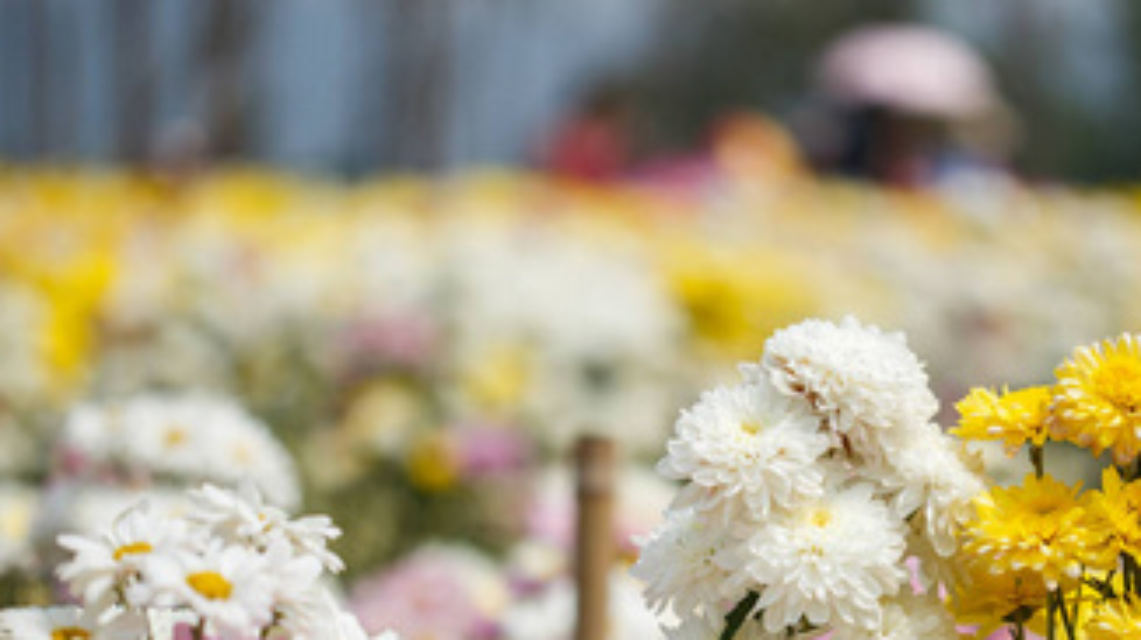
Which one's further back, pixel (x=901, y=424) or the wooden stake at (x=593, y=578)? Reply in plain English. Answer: It's the wooden stake at (x=593, y=578).
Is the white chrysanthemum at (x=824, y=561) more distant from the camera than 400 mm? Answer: yes
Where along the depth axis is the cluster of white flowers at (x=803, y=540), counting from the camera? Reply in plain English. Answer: Around 962 mm.
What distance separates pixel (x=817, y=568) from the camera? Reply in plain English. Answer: 959 mm, roughly.
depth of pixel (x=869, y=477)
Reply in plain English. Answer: It's 994 mm away.
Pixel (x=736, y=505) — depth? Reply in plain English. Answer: The camera is 976 mm from pixel (x=736, y=505).
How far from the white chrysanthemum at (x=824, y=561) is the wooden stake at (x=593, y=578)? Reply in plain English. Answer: Close to 603 mm.
